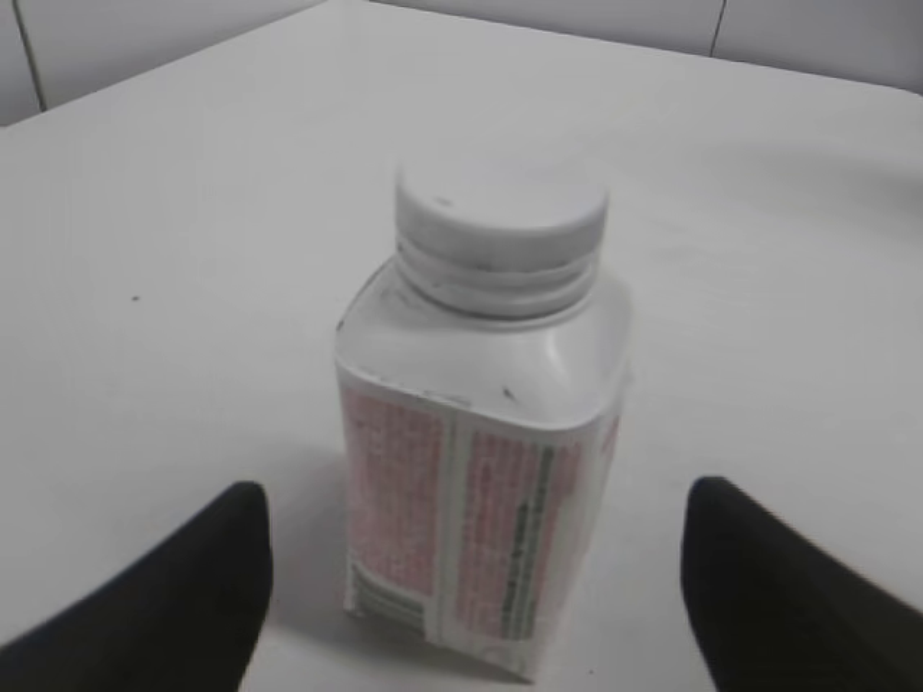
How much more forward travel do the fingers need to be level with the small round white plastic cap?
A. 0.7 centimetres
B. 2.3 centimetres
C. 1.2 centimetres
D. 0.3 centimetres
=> B
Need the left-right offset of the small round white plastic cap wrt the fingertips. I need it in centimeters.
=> Right 0.6 centimetres
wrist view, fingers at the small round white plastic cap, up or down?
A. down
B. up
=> B
